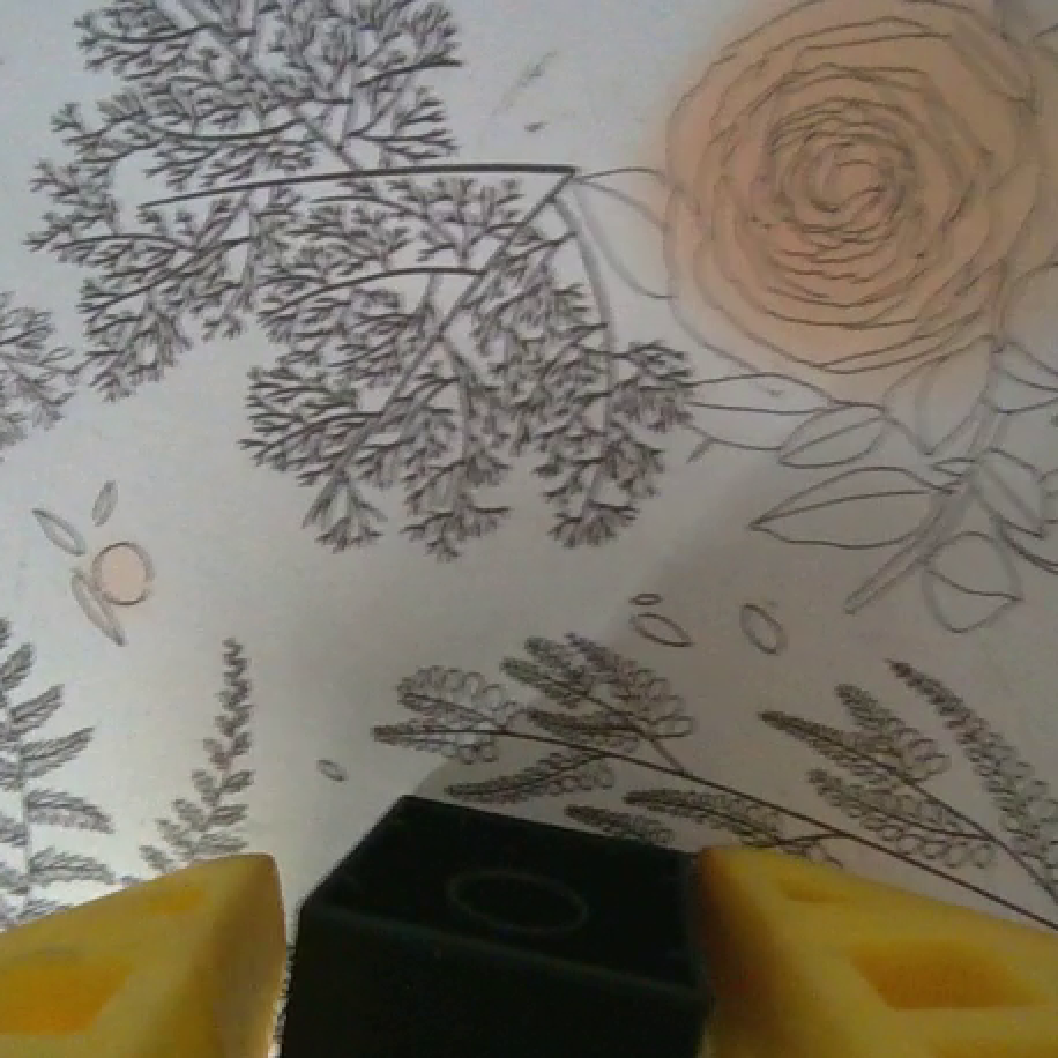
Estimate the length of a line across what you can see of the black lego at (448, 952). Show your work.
Physical size ≈ 3.2 cm
Opposite edges: (294, 952), (696, 952)
Size in pixels = 696 − 294 = 402 px
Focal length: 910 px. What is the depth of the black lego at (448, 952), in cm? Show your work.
Distance from the camera = focal length × physical size / size in pixels = 910 × 3.2 / 402 = 7.2 cm
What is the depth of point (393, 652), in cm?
10.0
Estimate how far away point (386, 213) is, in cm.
9.9
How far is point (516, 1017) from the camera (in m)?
0.065
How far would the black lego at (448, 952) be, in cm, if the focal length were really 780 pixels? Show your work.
Distance from the camera = focal length × physical size / size in pixels = 780 × 3.2 / 402 = 6.2 cm
